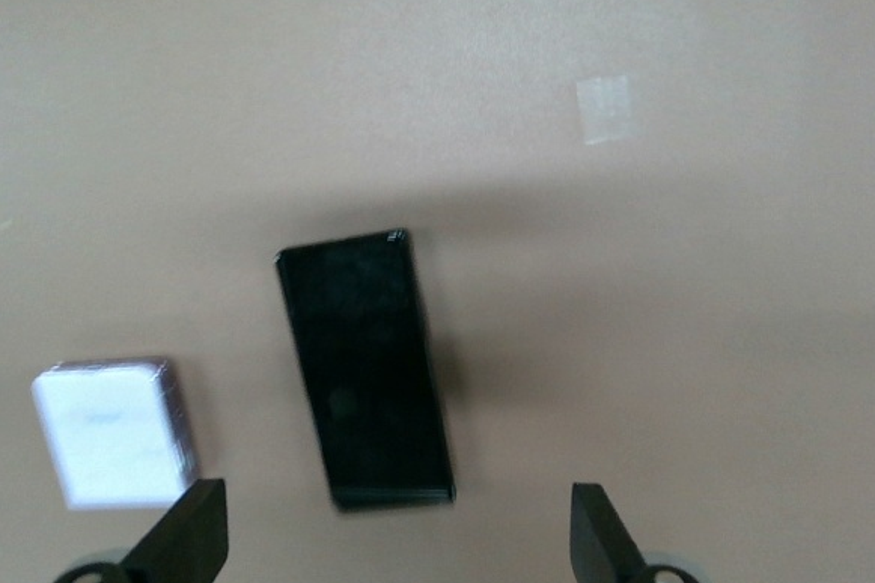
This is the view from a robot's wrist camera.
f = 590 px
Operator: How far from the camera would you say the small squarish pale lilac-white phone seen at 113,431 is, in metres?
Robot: 0.332m
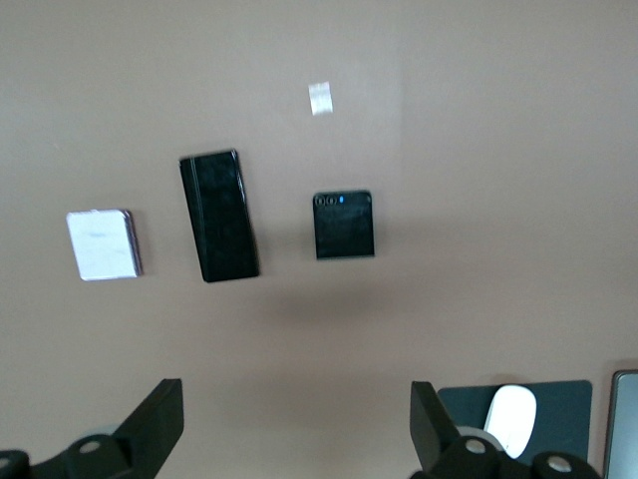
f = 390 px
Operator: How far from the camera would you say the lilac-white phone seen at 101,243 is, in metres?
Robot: 0.480m
